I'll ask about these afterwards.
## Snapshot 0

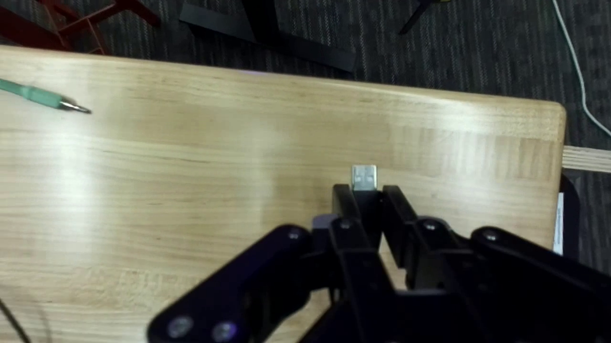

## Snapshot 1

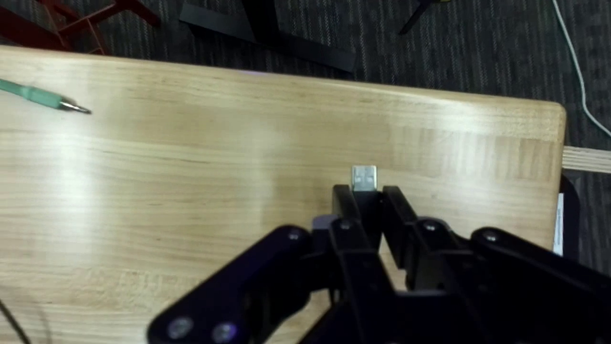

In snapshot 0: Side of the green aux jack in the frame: left.
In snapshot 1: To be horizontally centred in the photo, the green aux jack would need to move right.
